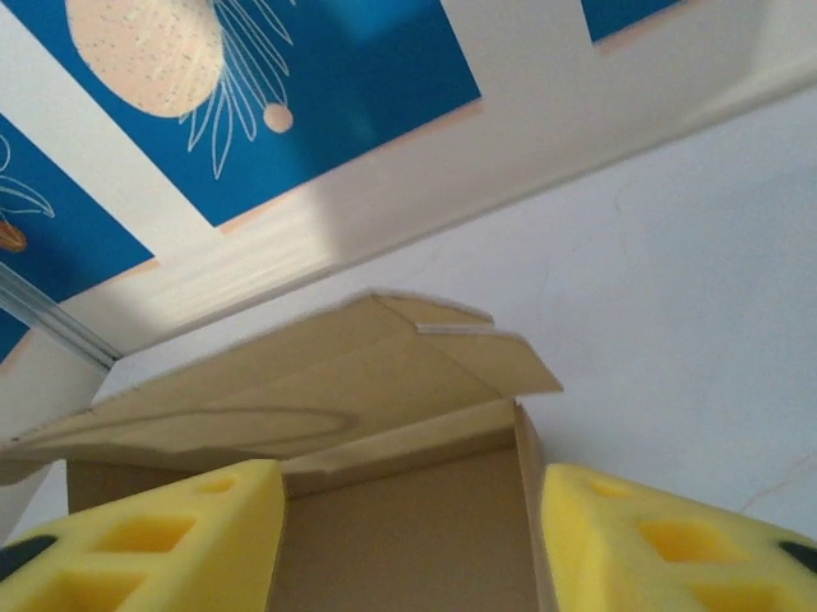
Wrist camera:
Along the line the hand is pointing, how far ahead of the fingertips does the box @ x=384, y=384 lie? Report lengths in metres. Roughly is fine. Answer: 0.17 metres
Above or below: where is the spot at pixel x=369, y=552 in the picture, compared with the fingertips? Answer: below
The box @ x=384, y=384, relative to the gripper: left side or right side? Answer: left
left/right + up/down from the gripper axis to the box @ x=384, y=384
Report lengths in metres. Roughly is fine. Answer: left 0.02 metres, down 0.10 metres
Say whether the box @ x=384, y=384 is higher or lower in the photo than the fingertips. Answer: higher
